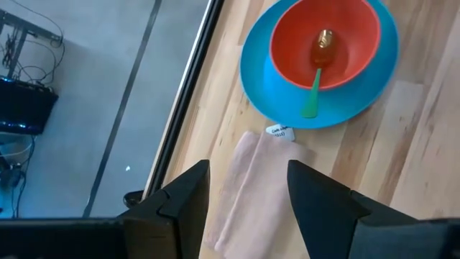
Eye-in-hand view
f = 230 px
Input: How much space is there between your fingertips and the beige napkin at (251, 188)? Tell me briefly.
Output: 326 millimeters in a straight line.
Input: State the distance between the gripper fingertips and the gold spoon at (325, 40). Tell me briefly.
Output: 351 millimeters, roughly.
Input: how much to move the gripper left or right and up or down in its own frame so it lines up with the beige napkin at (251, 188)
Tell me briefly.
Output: Move 25 millimeters right and 187 millimeters down.
